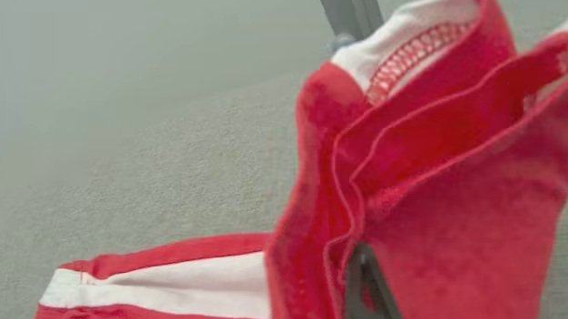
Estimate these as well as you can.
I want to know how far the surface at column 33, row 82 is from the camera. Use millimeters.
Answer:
890 millimeters
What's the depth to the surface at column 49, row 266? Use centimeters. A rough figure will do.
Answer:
32 centimeters
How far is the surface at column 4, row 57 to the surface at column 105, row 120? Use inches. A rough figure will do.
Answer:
8 inches
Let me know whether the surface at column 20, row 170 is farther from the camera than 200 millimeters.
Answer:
yep
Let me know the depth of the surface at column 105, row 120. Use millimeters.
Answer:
917 millimeters
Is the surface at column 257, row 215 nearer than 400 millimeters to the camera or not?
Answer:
yep
